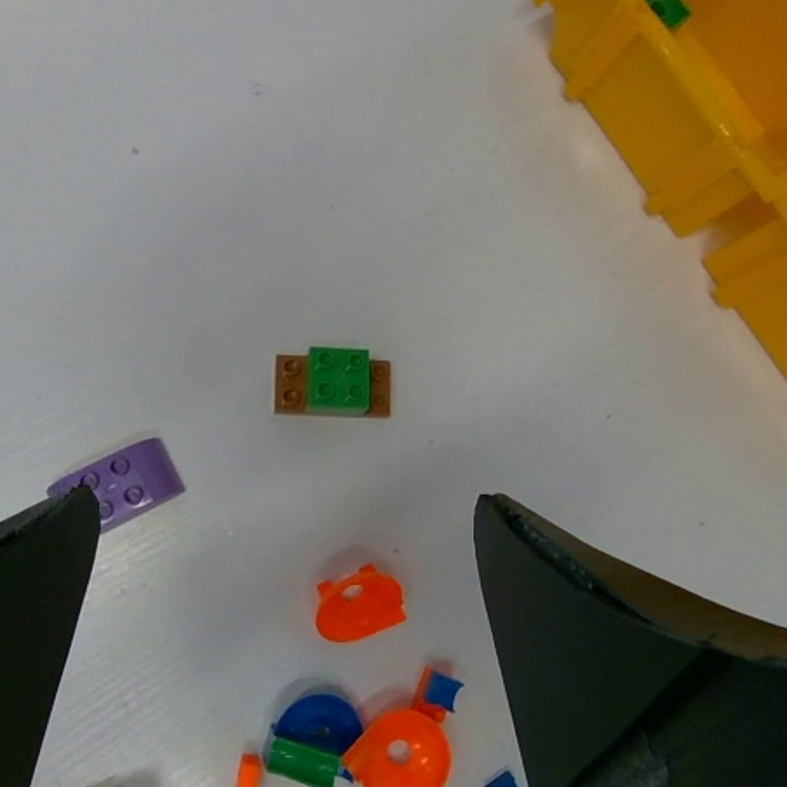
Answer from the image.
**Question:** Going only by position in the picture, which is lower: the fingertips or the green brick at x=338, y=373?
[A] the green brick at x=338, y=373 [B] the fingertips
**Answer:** B

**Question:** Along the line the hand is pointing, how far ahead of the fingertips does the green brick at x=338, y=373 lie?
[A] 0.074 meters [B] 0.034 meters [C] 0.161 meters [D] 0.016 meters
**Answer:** C

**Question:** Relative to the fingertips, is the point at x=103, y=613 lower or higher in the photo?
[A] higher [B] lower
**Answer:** B

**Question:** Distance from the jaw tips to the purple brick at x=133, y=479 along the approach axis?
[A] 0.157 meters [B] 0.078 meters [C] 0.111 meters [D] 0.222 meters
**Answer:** C

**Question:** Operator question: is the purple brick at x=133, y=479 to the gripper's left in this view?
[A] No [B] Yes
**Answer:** B

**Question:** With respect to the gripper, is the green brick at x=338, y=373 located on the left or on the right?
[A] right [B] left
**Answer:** A

